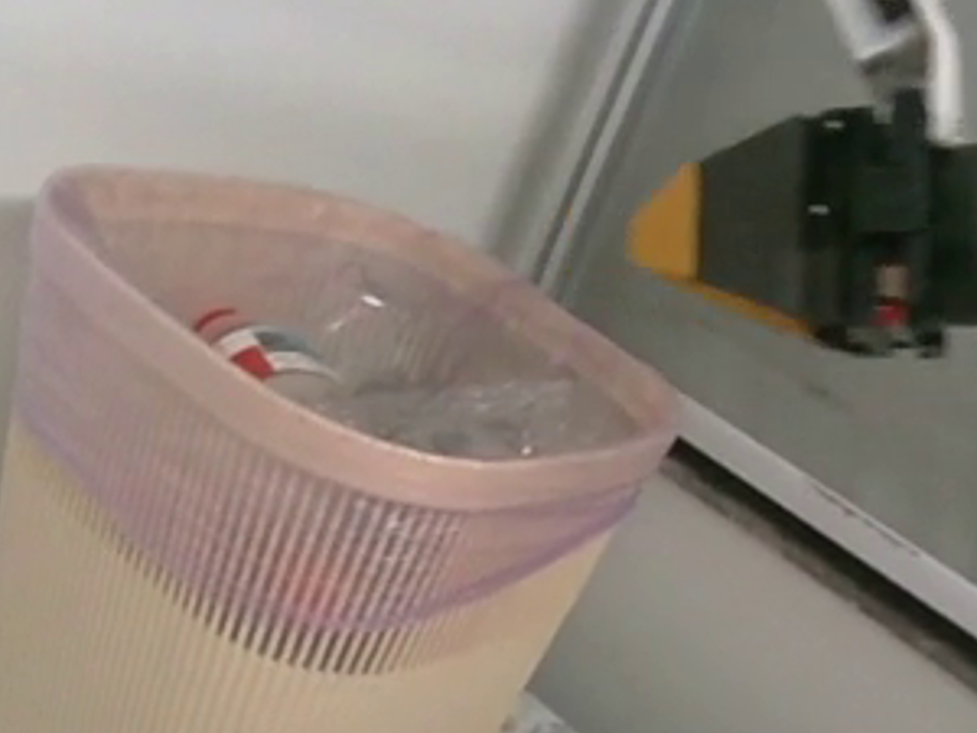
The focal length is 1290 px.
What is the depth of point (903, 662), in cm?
88.6
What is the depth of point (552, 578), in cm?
53.1
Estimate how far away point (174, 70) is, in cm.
64.7
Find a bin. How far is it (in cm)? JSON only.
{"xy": [268, 623], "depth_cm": 45.8}
